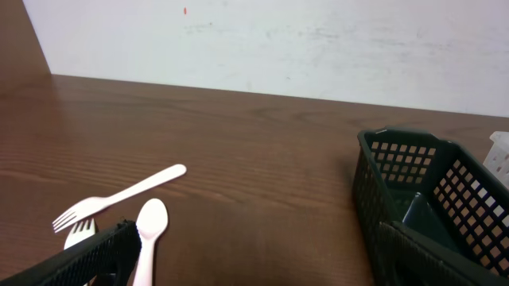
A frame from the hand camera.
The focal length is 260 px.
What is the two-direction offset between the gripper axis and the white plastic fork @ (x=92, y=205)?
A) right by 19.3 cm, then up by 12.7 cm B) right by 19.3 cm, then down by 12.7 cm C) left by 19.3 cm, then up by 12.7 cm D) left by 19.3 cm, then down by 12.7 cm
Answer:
D
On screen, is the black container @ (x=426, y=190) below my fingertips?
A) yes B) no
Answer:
B
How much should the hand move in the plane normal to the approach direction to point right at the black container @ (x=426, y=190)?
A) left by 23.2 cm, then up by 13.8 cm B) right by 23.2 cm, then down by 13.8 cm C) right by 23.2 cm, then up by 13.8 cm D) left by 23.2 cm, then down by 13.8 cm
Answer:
B
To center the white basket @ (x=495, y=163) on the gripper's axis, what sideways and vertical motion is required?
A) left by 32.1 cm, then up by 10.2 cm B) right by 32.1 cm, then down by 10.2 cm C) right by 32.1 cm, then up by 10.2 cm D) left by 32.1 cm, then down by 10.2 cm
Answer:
B
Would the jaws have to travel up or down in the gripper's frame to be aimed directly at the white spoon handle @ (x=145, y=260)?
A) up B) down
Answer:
B
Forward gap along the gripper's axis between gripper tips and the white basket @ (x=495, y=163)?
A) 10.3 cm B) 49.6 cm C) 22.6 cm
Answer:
C
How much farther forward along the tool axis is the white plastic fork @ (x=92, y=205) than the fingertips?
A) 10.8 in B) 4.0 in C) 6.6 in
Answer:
C
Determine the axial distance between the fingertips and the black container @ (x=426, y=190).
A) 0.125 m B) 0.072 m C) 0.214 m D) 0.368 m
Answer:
C
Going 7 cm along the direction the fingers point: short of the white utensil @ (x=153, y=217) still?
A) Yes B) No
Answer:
A
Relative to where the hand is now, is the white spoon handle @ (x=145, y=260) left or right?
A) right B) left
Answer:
B
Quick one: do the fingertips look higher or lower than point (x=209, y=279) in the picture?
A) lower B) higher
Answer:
B
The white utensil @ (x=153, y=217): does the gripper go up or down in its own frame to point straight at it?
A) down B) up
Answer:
A
